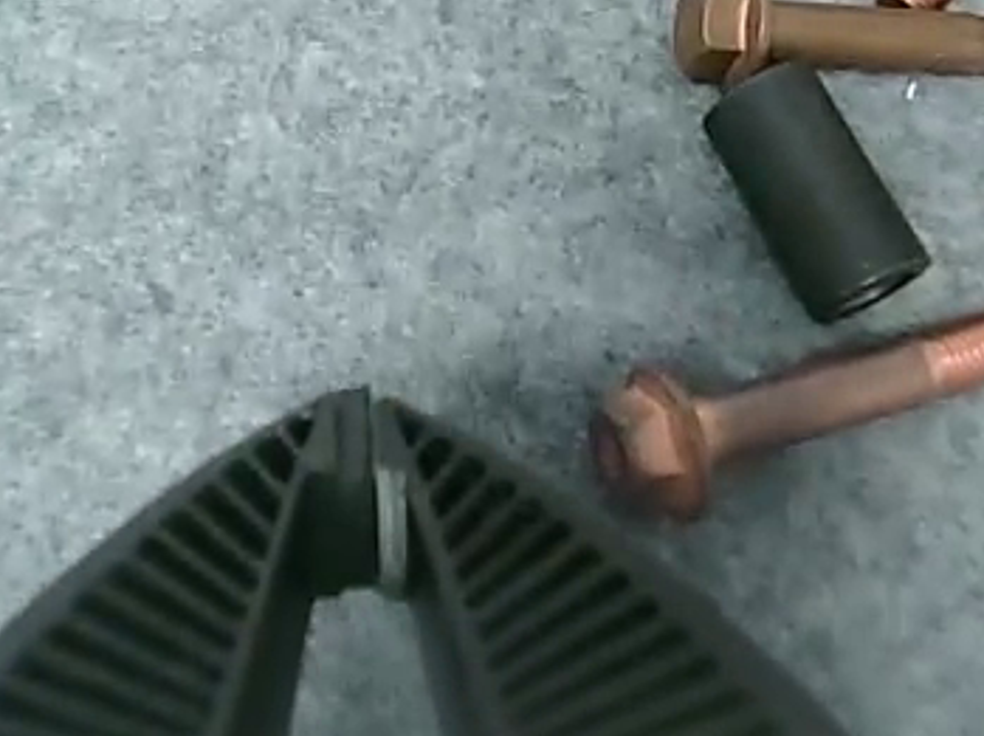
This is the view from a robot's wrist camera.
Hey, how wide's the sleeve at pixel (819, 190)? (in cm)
1.8 cm.
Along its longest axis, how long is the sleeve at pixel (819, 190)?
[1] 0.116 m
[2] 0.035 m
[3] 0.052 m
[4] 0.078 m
2
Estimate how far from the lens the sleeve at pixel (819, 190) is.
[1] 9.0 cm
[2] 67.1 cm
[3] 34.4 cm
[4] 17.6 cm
4
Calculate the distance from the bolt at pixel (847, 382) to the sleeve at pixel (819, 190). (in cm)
2.6 cm.
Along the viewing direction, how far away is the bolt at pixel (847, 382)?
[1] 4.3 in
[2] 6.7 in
2
